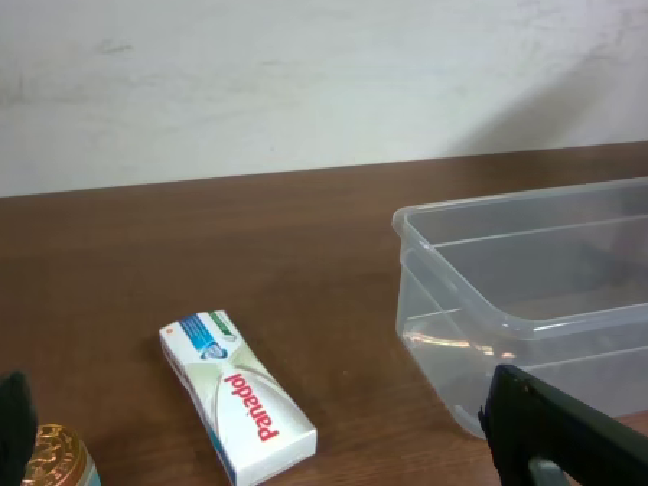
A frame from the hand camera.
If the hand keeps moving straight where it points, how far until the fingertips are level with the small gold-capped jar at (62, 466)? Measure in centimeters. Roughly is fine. About 7 cm, forward only.
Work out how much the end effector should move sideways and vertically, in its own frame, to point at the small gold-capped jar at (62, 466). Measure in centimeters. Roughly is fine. The gripper should go 9 cm to the left and 12 cm down.
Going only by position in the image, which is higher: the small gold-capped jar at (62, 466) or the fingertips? The fingertips are higher in the image.
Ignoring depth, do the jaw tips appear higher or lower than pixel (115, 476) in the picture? The jaw tips are higher in the picture.
